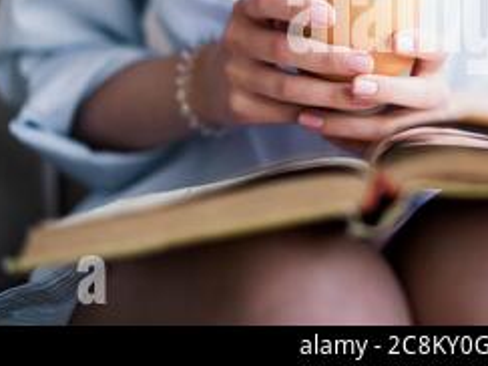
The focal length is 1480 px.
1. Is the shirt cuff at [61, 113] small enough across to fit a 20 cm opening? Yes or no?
yes
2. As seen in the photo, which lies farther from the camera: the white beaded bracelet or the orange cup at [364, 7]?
the white beaded bracelet
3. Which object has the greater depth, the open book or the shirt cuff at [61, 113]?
the shirt cuff
